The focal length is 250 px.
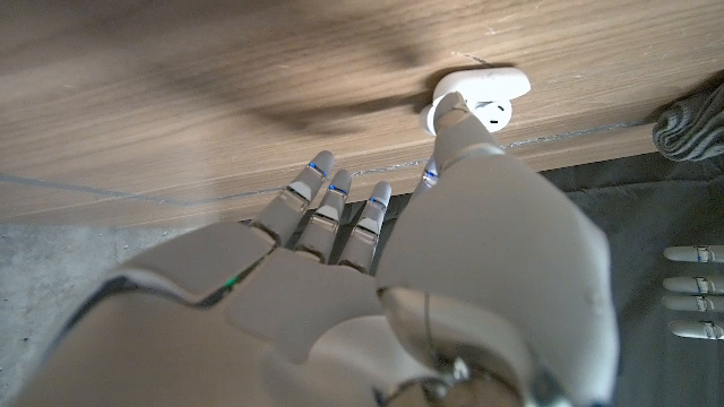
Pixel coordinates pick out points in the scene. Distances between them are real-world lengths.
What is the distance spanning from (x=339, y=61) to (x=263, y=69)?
40 mm

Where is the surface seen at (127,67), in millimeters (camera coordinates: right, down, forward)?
(-111, -62, 116)

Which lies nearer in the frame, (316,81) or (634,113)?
(316,81)

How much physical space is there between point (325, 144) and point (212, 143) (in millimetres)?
93

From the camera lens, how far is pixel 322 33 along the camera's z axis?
0.114 meters

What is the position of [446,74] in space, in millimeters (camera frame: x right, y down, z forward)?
(50, -80, 156)

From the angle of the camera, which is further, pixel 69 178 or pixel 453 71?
pixel 69 178

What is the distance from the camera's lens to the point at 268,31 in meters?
0.108

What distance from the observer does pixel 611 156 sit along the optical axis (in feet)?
1.644

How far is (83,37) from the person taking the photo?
0.327 feet

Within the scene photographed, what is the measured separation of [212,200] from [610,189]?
823mm

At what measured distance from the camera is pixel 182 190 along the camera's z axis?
12.62 inches

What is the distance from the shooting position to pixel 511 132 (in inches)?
11.10

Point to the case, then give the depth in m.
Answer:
(481, 95), 0.157 m

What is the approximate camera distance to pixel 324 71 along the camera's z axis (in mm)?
138

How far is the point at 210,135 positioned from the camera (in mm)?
190

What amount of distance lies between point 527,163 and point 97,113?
1.807 feet

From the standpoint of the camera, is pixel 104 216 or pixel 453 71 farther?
pixel 104 216
